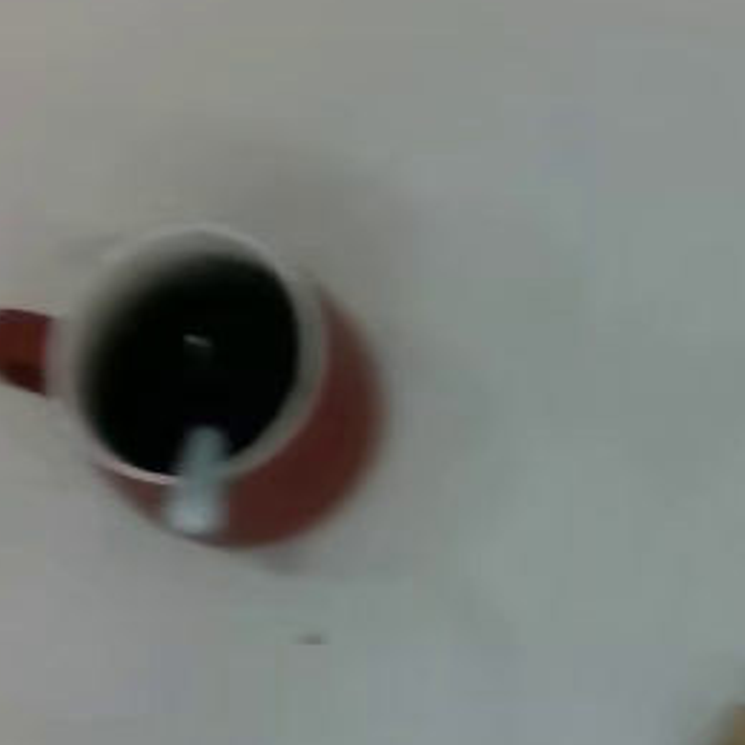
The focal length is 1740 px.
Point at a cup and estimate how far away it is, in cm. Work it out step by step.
Pixel: (210, 382)
Edges: (96, 270), (336, 504)
Size in pixels = sqrt((336 - 96)**2 + (504 - 270)**2) = 335 px
Physical size ~ 10.9 cm
Distance = focal length * physical size / size in pixels = 1740 * 10.9 / 335 = 56.6 cm
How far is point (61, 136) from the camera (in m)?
0.639
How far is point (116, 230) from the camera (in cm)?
63.3
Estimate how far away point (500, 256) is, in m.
0.627
